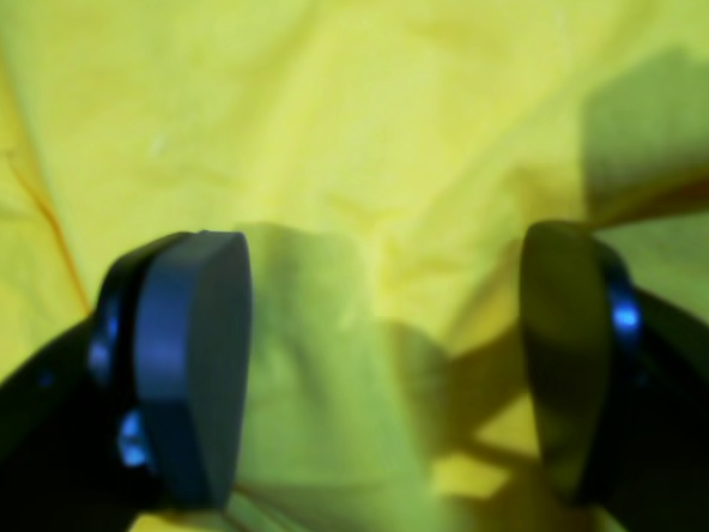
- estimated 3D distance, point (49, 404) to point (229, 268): 0.03 m.
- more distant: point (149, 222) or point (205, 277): Point (149, 222).
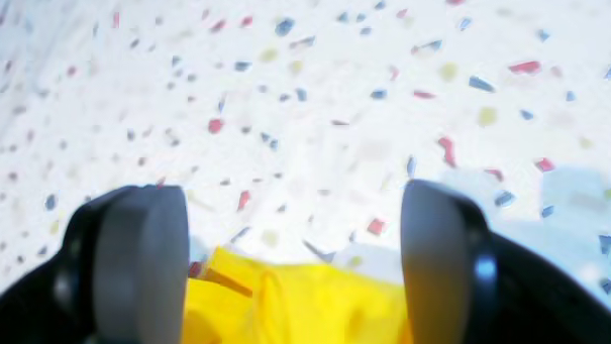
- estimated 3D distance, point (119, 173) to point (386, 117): 0.22 m.
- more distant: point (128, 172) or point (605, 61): Point (128, 172).
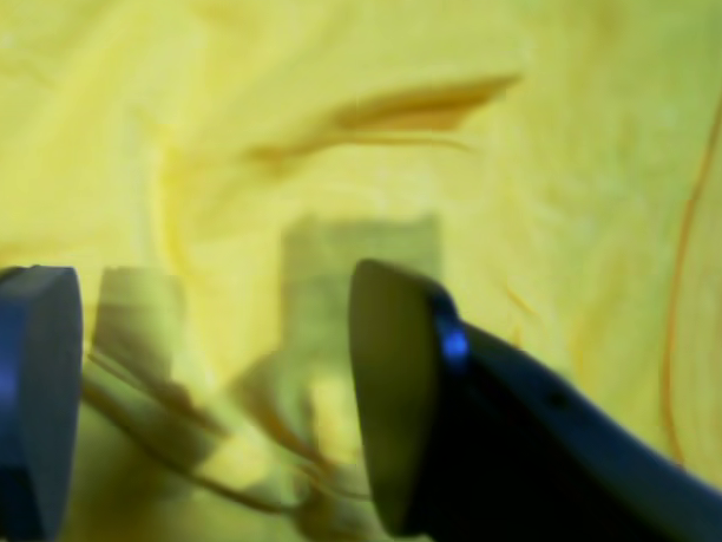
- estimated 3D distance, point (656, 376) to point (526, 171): 0.06 m.
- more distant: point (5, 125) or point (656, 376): Point (656, 376).
